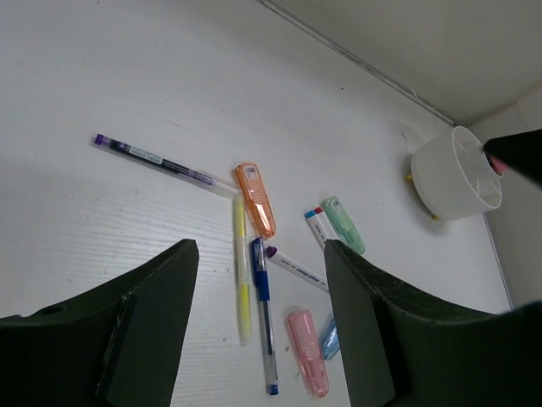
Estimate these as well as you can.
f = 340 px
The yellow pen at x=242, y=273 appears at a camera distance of 328 millimeters.
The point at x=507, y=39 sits 643 millimeters from the camera.
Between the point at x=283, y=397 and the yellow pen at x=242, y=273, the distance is 121 millimeters.
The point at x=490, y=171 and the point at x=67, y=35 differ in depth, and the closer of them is the point at x=67, y=35.
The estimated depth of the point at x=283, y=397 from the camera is 310 millimeters.
